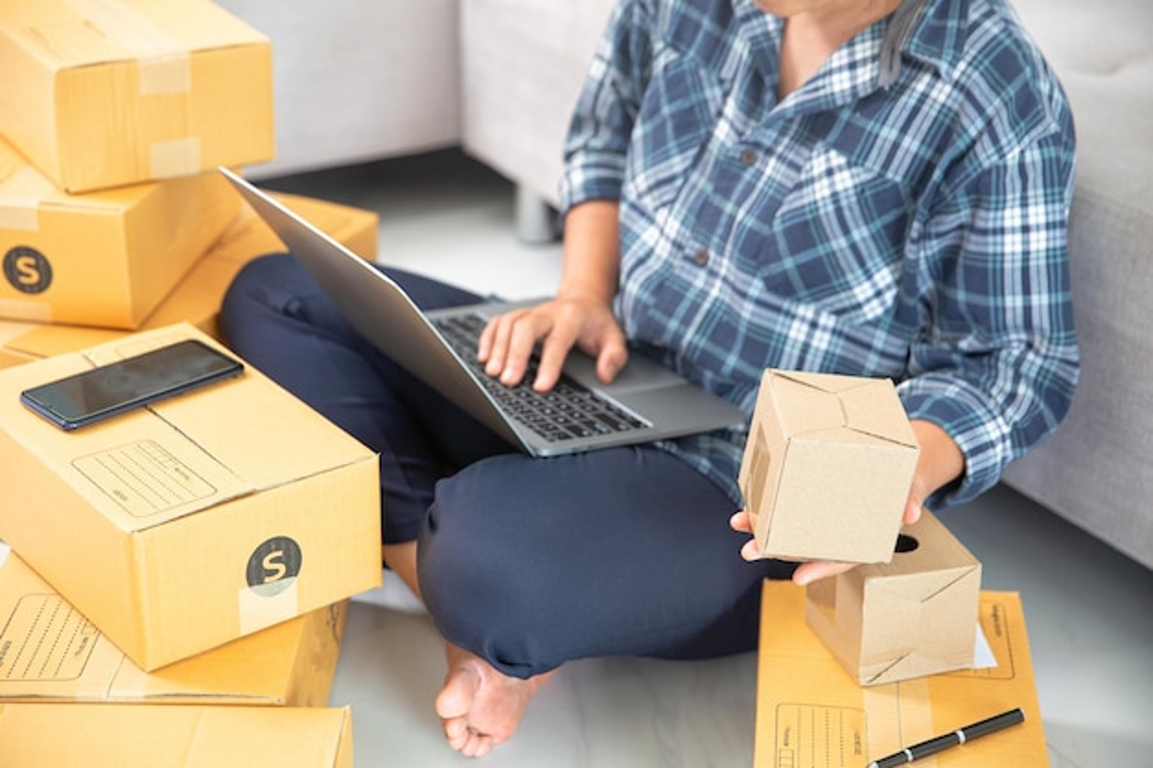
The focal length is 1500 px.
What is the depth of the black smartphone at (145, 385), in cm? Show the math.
Edges: (37, 414), (228, 355)
Real span across the line of sight ≈ 15.0 cm
Span in the image = √((228 - 37)² + (414 - 355)²) = 200 px
Distance from the camera = focal length · real span / span in the image = 1500 · 15.0 / 200 = 112.5 cm
